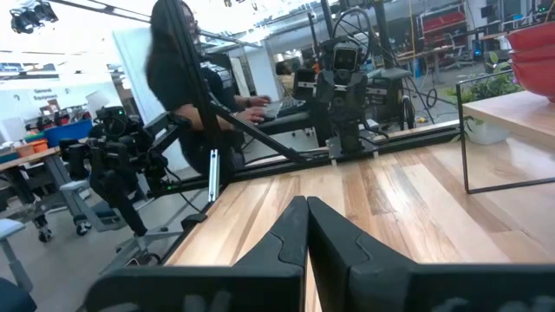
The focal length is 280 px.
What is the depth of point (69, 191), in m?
1.802
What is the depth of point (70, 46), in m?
4.040
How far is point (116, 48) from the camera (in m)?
3.720
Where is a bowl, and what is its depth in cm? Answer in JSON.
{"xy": [534, 37], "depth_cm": 28.4}
